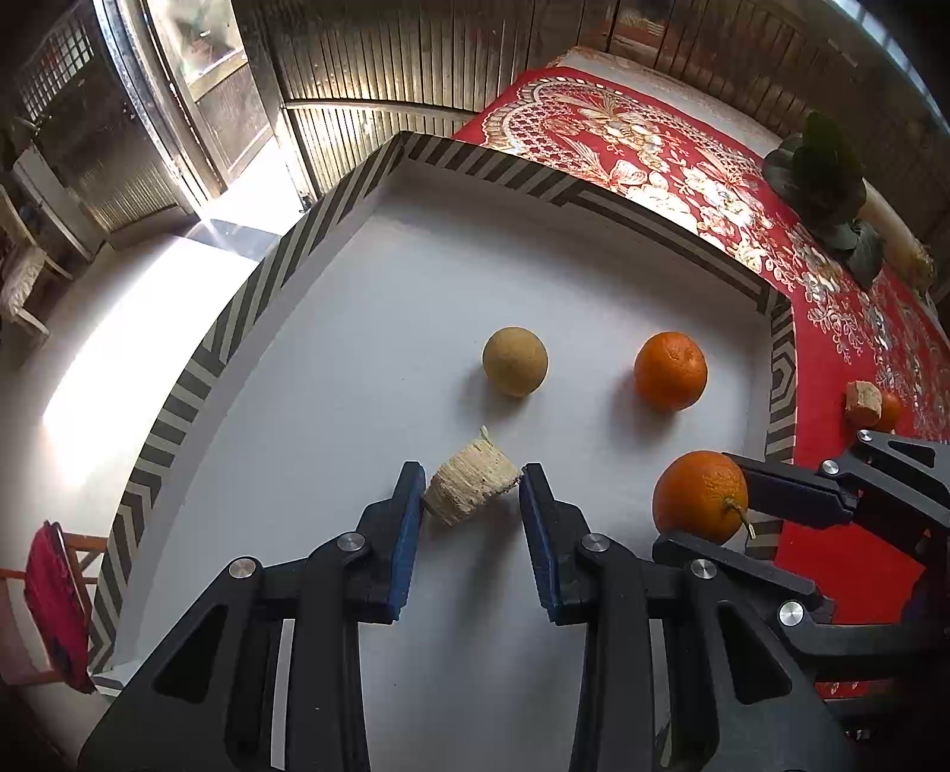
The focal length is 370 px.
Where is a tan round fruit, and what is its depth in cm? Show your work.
Location: (512, 357)
Opposite edges: (491, 336), (539, 385)
Size in the image = √((539 - 491)² + (385 - 336)²) = 69 px
True size ≈ 2.5 cm
Depth = focal length × true size / size in the image = 370 × 2.5 / 69 = 13.4 cm
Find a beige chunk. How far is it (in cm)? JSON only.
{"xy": [480, 472], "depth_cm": 10.3}
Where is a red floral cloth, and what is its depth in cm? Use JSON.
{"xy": [565, 119], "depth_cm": 22.4}
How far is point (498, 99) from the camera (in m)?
0.249
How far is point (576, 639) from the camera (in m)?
0.110
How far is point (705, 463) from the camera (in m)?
0.091
